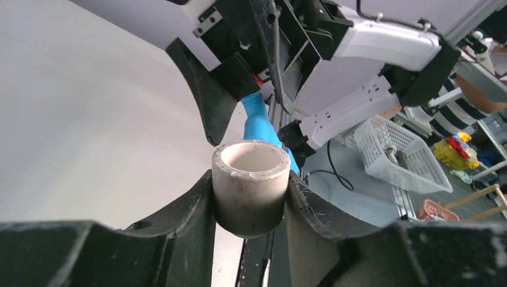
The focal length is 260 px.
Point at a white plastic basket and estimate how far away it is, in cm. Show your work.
Location: (423, 179)
Endpoints: (354, 135), (449, 182)
Span in the image = sqrt((449 - 354)^2 + (182 - 135)^2) = 106 px
True span ≈ 36.2 cm
Distance from the camera = focal length * true span / span in the image = 260 * 36.2 / 106 = 88.8 cm
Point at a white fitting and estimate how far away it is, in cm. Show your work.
Location: (250, 164)
Endpoints: (251, 140), (251, 238)
Span in the image = 238 - 140 = 98 px
True span ≈ 4.5 cm
Distance from the camera = focal length * true span / span in the image = 260 * 4.5 / 98 = 11.9 cm
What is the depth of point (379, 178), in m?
0.89
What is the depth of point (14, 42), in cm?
54.5
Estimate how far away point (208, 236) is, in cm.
10.5
